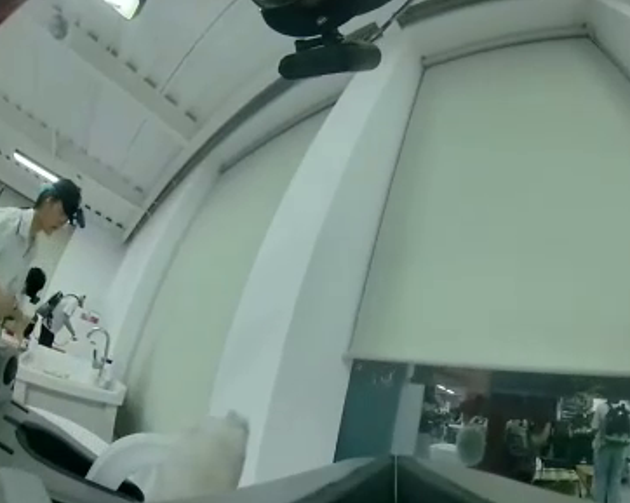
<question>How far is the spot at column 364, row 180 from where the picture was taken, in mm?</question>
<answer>666 mm.</answer>
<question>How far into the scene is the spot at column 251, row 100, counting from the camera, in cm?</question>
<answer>195.5 cm.</answer>
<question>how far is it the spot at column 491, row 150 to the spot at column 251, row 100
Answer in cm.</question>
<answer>184.3 cm.</answer>
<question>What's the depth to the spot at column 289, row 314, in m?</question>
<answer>0.472 m.</answer>
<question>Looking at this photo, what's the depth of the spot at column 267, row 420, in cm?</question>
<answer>38.0 cm.</answer>
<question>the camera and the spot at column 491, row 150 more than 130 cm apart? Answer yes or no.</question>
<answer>No.</answer>
